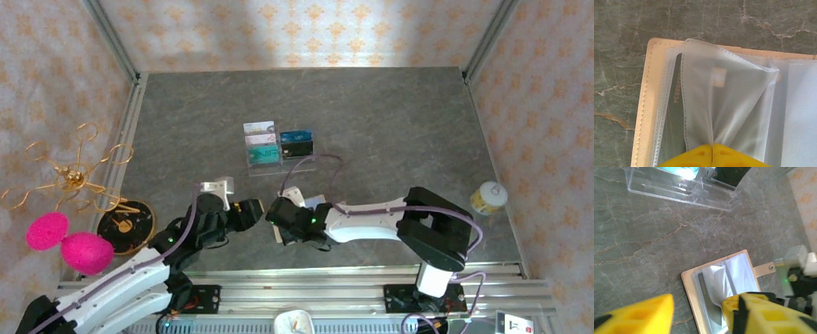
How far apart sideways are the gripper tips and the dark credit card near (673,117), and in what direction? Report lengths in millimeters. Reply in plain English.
In the left-right direction, the dark credit card near (673,117) is displaced from the claw by 25 mm to the left.
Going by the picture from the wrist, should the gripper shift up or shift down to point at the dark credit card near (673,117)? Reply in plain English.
To point right at the dark credit card near (673,117), the image-frame shift for the gripper is up.
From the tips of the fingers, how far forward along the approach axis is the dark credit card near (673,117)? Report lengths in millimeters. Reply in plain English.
The axial distance from the jaws to the dark credit card near (673,117) is 20 mm.
